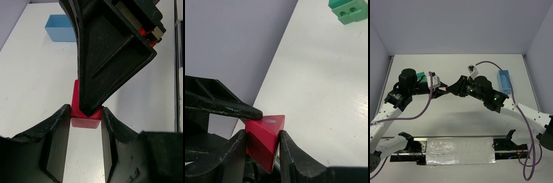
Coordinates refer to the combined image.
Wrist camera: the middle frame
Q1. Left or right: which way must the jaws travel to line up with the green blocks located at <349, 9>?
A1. right

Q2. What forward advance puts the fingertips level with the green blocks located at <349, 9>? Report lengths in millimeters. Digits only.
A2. 359

